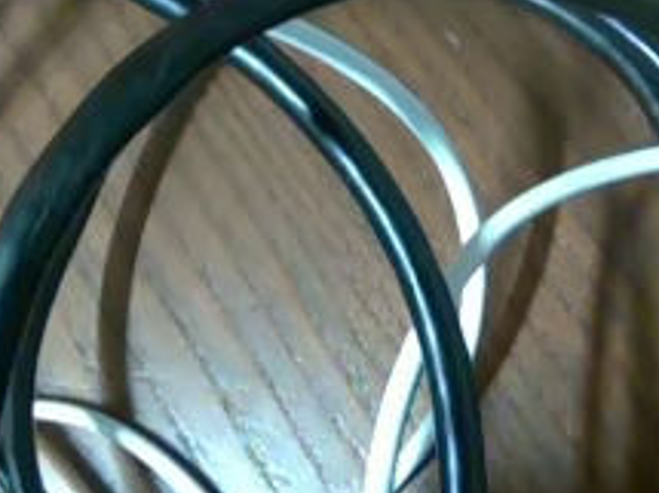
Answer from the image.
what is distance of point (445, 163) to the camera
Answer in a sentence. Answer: I'd estimate 135 millimetres.
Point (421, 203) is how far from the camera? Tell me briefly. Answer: Depth: 147 millimetres.
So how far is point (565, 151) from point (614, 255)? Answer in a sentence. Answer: That's roughly 17 millimetres.
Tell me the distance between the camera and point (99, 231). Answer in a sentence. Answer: It's about 159 millimetres away.
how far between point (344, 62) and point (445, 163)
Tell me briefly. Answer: Roughly 19 millimetres in a straight line.
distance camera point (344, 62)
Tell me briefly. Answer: Roughly 132 millimetres.
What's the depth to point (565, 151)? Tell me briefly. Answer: Roughly 144 millimetres.
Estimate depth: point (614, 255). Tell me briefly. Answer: 139 millimetres, roughly.
